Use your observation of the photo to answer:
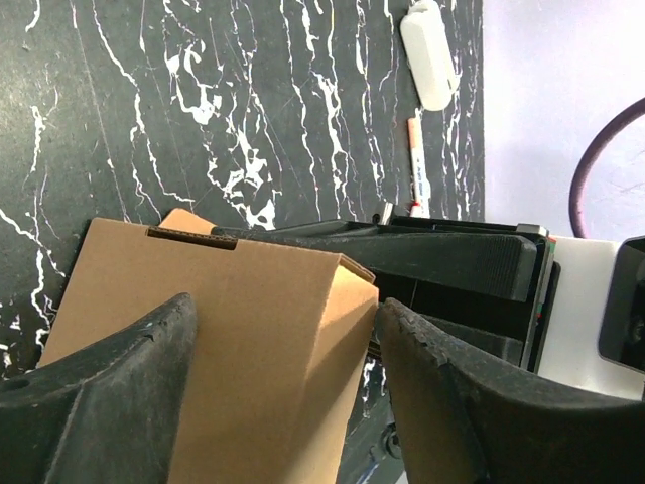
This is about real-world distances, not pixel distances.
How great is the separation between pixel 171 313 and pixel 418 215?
1.327 ft

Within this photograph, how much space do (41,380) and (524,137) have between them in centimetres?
72.4

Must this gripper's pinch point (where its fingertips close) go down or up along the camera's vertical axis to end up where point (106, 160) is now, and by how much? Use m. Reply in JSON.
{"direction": "up", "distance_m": 0.058}

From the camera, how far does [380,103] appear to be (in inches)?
16.27

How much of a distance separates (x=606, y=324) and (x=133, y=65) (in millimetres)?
232

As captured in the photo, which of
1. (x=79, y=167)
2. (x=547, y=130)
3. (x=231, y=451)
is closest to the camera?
(x=231, y=451)

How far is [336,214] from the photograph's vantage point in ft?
1.213

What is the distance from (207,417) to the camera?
12.7 cm

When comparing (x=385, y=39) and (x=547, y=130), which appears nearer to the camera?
(x=385, y=39)

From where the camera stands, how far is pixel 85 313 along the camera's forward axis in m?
0.174

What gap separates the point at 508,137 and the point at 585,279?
58.3cm

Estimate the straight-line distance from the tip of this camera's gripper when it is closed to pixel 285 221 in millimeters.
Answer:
173

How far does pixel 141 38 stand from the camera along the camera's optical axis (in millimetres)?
213

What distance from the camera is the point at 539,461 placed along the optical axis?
0.057m

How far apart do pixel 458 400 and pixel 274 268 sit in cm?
7.5

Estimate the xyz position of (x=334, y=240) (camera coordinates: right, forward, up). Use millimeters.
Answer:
(4, 181, 1)

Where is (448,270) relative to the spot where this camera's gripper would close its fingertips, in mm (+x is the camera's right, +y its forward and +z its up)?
(59, 14, 9)

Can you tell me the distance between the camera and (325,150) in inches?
13.73

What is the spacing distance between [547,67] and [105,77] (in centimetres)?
62.1

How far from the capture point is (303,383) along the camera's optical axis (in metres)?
0.120

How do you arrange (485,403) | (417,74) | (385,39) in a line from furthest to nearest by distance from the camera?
(417,74)
(385,39)
(485,403)

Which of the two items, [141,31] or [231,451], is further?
[141,31]

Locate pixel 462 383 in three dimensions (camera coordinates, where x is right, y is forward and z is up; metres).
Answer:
(0.024, 0.075, -0.024)

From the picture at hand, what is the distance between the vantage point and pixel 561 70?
0.621 metres

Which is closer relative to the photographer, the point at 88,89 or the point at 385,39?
the point at 88,89

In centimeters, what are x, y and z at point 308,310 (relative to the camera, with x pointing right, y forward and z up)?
(-0.4, 12.7, -2.0)

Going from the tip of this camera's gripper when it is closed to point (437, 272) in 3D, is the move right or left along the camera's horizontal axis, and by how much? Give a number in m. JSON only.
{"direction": "right", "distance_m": 0.055}
